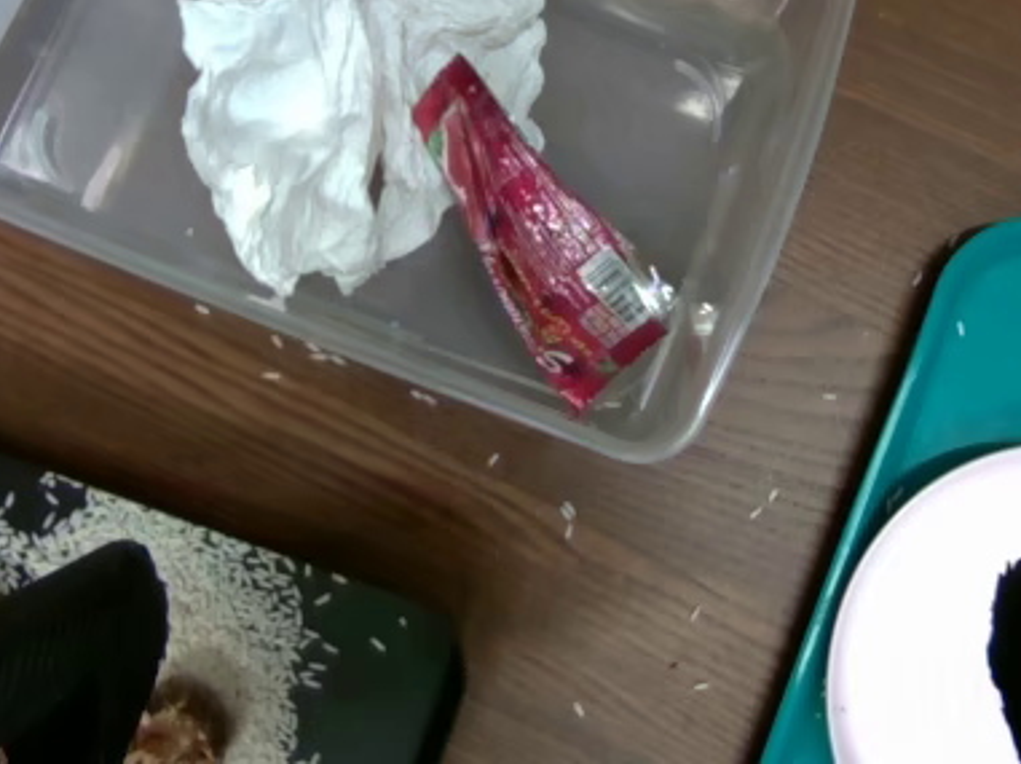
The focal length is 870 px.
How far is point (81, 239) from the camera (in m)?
0.347
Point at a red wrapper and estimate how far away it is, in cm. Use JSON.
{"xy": [582, 298], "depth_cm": 34.4}
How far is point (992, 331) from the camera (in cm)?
36.2
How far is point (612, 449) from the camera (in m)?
0.325
